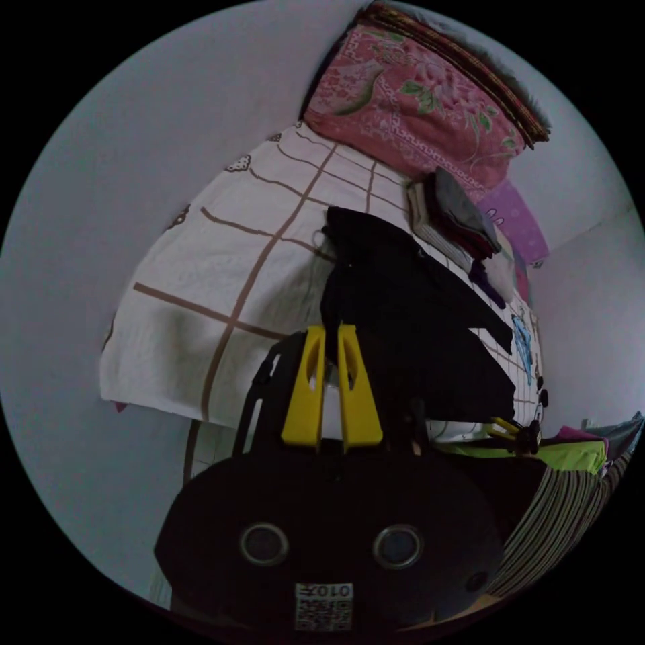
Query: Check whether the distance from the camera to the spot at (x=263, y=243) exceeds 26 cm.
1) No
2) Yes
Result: 2
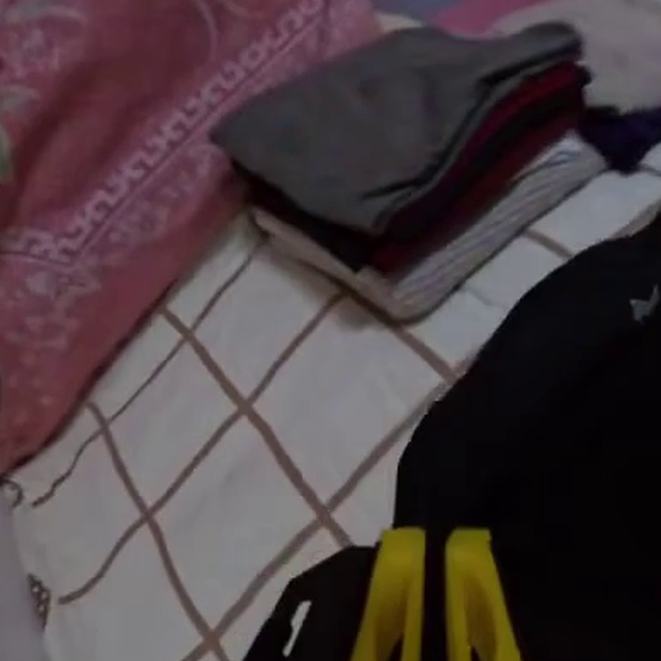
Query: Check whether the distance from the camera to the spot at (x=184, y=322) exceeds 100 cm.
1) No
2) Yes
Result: 1
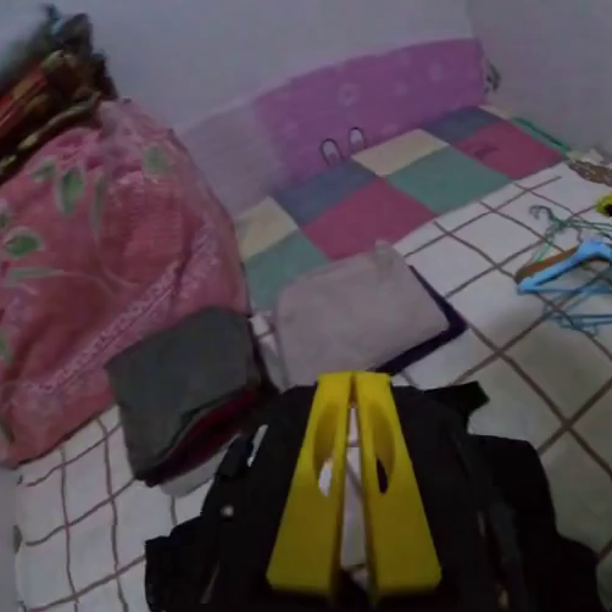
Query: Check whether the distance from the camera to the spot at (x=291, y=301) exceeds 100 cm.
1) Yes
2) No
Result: 2
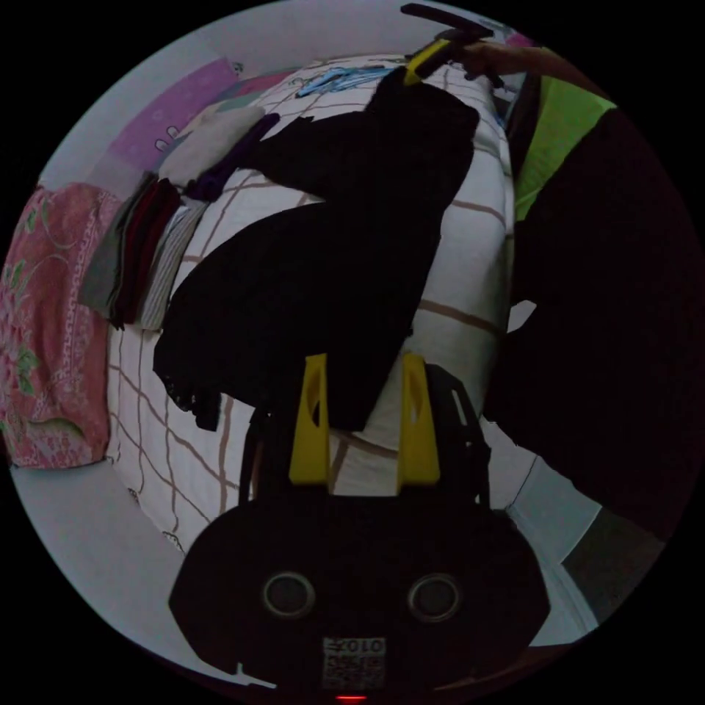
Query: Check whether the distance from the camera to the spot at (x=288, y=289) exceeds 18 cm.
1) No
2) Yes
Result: 2
